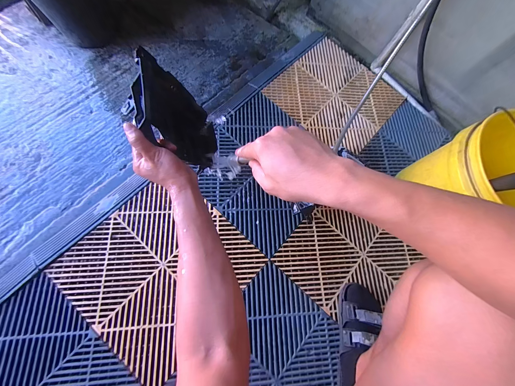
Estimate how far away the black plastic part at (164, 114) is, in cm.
46.4
